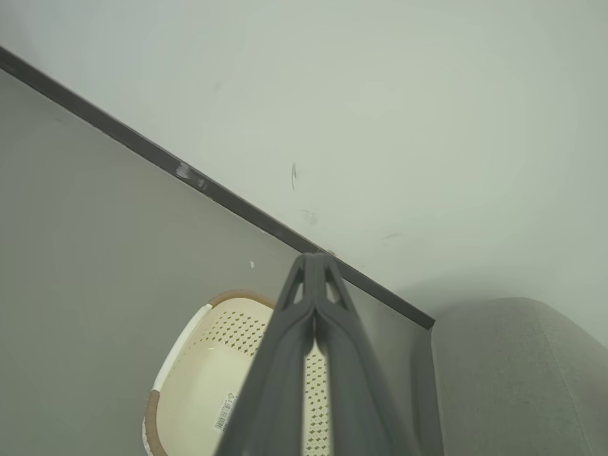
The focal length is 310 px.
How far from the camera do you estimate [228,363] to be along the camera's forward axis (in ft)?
1.739

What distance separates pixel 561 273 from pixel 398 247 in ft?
1.211

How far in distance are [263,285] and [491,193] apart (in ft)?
1.628

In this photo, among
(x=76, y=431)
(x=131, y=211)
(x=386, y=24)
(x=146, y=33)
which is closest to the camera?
(x=76, y=431)

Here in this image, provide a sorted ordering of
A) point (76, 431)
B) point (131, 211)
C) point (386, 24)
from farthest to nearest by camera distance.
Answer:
point (131, 211) → point (386, 24) → point (76, 431)

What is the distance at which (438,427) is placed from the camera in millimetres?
573

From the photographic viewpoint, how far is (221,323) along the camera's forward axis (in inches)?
19.50

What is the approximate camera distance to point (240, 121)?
1.975ft

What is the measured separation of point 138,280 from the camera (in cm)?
53.9

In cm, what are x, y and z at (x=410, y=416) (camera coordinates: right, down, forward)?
(22.8, 40.4, 65.3)

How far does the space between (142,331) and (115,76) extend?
19.05 inches

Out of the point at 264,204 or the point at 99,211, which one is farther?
the point at 264,204

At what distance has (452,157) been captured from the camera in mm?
549

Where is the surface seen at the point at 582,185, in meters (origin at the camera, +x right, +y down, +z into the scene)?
(0.505, -0.076, 0.519)

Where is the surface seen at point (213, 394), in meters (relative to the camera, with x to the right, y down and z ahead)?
(-0.142, 0.260, 0.493)

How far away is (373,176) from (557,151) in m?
0.320

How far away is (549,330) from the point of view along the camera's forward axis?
51.9 cm

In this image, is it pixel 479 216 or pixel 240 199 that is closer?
pixel 479 216

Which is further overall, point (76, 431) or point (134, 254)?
point (134, 254)

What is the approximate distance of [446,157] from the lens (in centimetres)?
55.2

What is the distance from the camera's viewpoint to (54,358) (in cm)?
41.8

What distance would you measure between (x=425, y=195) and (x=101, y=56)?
2.242ft

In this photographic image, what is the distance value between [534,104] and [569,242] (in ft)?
1.070
